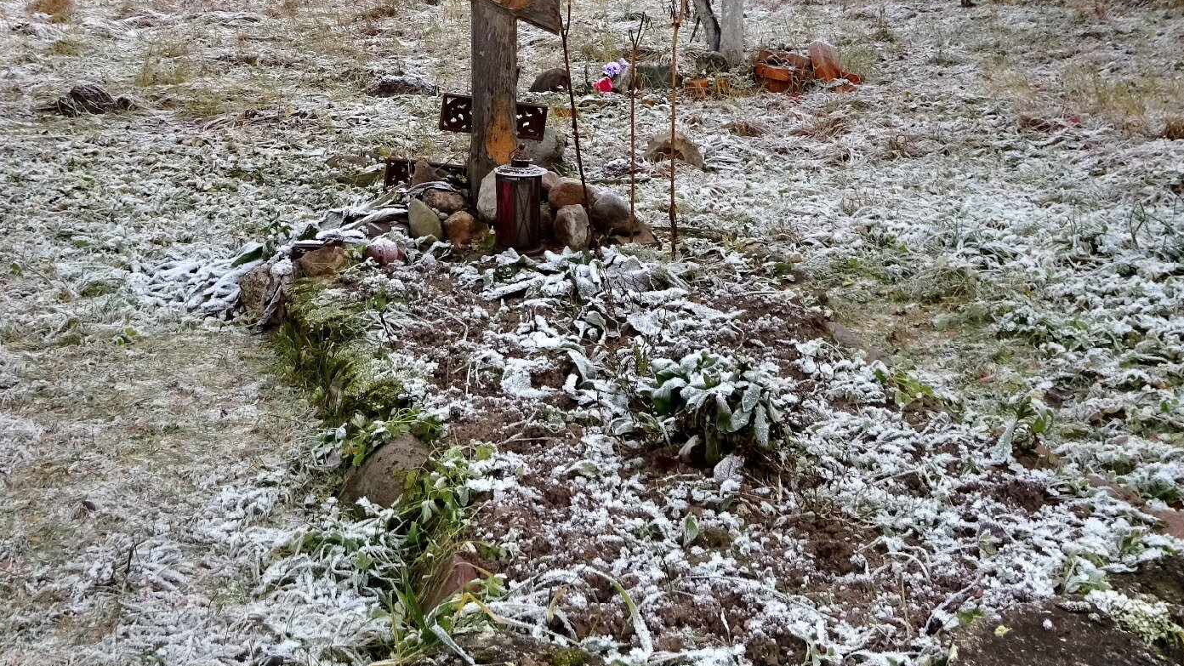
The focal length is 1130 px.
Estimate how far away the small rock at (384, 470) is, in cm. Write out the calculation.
Endpoints: (402, 434), (348, 504)
True size ≈ 23.5 cm
Size in the image = √((402 - 348)² + (504 - 434)²) = 88 px
Depth = focal length × true size / size in the image = 1130 × 23.5 / 88 = 301.8 cm
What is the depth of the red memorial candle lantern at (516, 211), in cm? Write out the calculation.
Endpoints: (519, 162), (519, 251)
True size ≈ 34.4 cm
Size in the image = 251 - 162 = 89 px
Depth = focal length × true size / size in the image = 1130 × 34.4 / 89 = 436.8 cm
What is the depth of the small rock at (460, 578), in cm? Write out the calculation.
Endpoints: (422, 609), (487, 567)
True size ≈ 16.9 cm
Size in the image = √((487 - 422)² + (609 - 567)²) = 77 px
Depth = focal length × true size / size in the image = 1130 × 16.9 / 77 = 248.0 cm
